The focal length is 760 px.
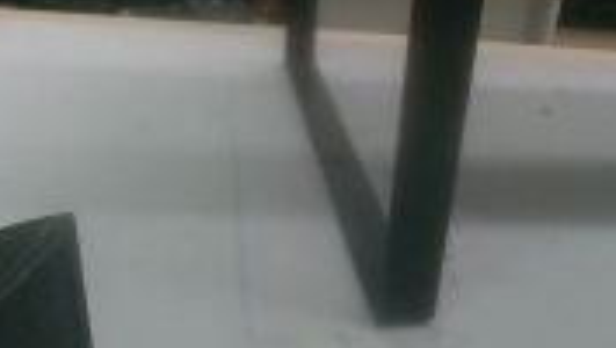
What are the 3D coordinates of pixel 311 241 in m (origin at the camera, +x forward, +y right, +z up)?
(0.222, 0.002, -0.020)

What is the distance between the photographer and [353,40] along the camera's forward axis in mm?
417

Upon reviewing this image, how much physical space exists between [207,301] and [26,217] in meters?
0.07

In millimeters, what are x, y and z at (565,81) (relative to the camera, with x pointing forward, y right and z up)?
(385, 135, 48)

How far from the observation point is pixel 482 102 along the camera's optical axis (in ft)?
1.13

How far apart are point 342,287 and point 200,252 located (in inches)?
1.63

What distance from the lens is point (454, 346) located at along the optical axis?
0.598 ft

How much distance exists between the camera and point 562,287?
0.21 metres

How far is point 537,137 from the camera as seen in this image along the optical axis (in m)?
0.31

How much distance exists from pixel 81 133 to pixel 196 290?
0.10 metres

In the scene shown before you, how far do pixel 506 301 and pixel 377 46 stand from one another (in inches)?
9.10

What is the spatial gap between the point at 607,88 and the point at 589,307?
0.21m

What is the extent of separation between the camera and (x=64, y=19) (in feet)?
1.29

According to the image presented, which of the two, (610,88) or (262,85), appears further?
(610,88)

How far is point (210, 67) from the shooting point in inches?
13.75

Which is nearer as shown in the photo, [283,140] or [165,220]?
[165,220]

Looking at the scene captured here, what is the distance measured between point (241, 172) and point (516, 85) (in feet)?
0.58

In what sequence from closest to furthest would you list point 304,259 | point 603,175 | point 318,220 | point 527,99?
1. point 304,259
2. point 318,220
3. point 603,175
4. point 527,99

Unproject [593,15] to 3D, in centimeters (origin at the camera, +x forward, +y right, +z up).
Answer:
(220.3, 85.6, 47.4)

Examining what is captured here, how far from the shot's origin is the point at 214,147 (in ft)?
0.90

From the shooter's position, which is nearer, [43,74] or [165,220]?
[165,220]

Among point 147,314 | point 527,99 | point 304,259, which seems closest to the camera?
point 147,314

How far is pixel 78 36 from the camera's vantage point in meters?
0.37
